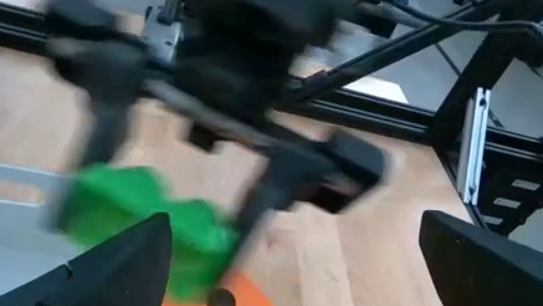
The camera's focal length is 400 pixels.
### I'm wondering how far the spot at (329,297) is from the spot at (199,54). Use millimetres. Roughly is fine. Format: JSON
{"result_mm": 244}

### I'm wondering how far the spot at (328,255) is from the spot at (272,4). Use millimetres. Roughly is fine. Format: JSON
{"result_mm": 274}

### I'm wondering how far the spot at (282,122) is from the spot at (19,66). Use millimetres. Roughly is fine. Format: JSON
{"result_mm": 318}

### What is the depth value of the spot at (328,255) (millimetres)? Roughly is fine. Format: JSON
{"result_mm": 379}

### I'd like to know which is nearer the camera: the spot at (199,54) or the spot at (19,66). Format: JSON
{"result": "spot at (199,54)"}

